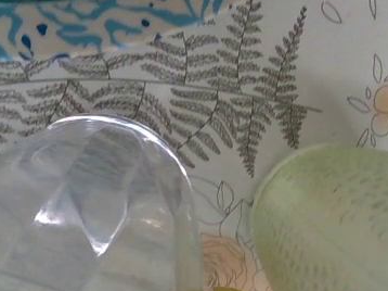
Compute the depth of the surface at (84, 168) in camera coordinates.
A) 24.3 cm B) 74.1 cm C) 13.9 cm D) 42.4 cm
C)
Distance of the surface at (199, 110) from the lens?
A) 7.6 cm B) 28.0 cm C) 53.7 cm D) 14.6 cm
D)
Who's closer to the camera, the surface at (360, 133) or the surface at (92, 210)?
A) the surface at (360, 133) B) the surface at (92, 210)
B)
How far away from the viewer does the surface at (245, 33) sit?
A) 29.6 cm B) 61.0 cm C) 125.5 cm D) 14.4 cm
D)
what depth is the surface at (228, 195) at
A) 25.6 cm B) 15.6 cm C) 9.5 cm
B)
Give me the depth of the surface at (235, 145).
A) 15.2 cm B) 24.1 cm
A)
